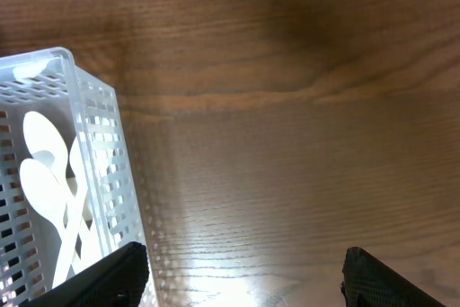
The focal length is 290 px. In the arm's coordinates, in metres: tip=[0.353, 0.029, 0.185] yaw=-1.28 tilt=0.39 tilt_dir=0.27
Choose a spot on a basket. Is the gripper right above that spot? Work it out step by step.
Basket: at (93, 135)
Going straight down, the gripper lands at: (242, 188)
Error right in the picture ≈ -0.110 m
Error up in the picture ≈ 0.048 m
Picture right, in the arm's axes = (cos(yaw), sin(yaw)) = (cos(-1.28), sin(-1.28)) = (0.287, -0.958)
Picture up, in the arm's axes = (-sin(yaw), cos(yaw)) = (0.958, 0.287)
Move = error right × picture right + error up × picture up = -0.110 × (0.287, -0.958) + 0.048 × (0.958, 0.287) = (0.014, 0.119) m
Goal = tip + move = (0.353, 0.029) + (0.014, 0.119) = (0.367, 0.148) m
Distance to move = √(0.014² + 0.119²) = 0.120 m
Lined up (within 0.02 m)? 0.120 ≥ 0.02, so no
